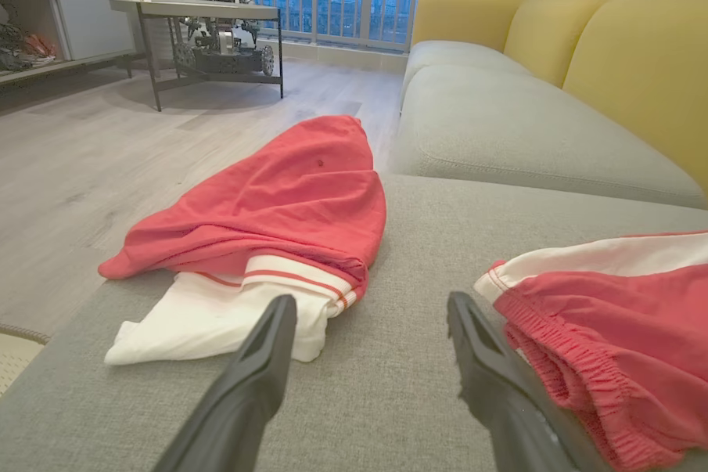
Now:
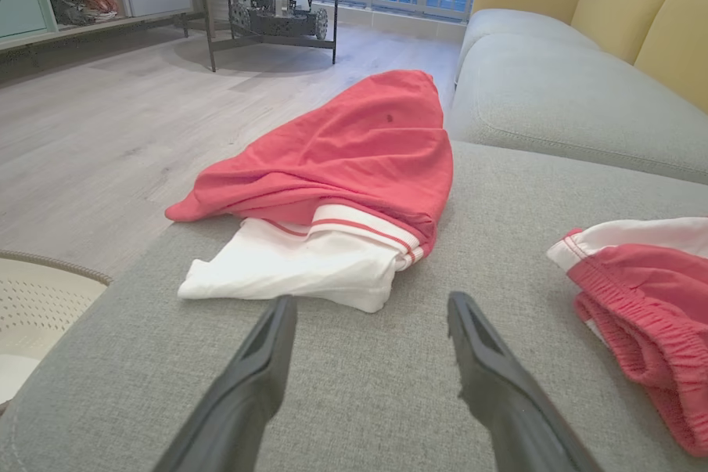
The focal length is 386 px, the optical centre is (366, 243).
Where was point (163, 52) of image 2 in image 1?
[106, 94]
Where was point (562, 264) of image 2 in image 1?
[487, 296]
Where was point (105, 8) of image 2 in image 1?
[42, 52]
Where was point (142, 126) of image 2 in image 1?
[85, 171]
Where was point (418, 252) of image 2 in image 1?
[350, 296]
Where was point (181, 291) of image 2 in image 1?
[109, 357]
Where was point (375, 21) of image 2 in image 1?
[320, 55]
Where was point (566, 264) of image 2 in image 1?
[491, 296]
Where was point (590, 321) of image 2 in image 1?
[519, 349]
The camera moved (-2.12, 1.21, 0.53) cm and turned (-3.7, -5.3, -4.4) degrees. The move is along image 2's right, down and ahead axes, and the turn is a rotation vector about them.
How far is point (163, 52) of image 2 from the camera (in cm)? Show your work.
Match in image 1: (106, 94)
Lens distortion: small
With the camera's turn undone = (106, 94) rotated by (3.7, 5.3, 4.4) degrees = (161, 56)
Disparity in y = 56 - 52 = 4 px, too small to triangulate
Depth: about 206.4 cm
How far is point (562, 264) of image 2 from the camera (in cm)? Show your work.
Match in image 1: (487, 296)
Lens distortion: small
With the camera's turn undone = (487, 296) rotated by (3.7, 5.3, 4.4) degrees = (523, 283)
Disparity in x = 523 - 562 = -39 px
Pixels from centre = 523 - 366 = 157 px
Depth = (focal length * move right - pixels from centre * move ahead) / disparity = (386 * (-2.12) - 157 * 0.53) / (-39) = (-818.32 - 83.21) / (-39) = -901.53 / (-39) = 23.1 cm
